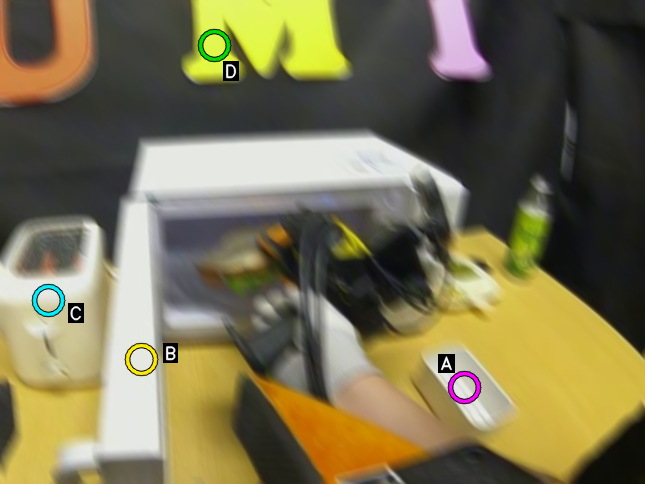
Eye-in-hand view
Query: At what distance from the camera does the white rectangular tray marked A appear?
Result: 52.8 cm.
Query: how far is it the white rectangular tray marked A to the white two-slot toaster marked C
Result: 51.6 cm.
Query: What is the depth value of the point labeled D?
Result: 72.9 cm.
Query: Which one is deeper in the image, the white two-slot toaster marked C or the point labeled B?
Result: The white two-slot toaster marked C.
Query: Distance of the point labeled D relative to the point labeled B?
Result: 72.1 cm.
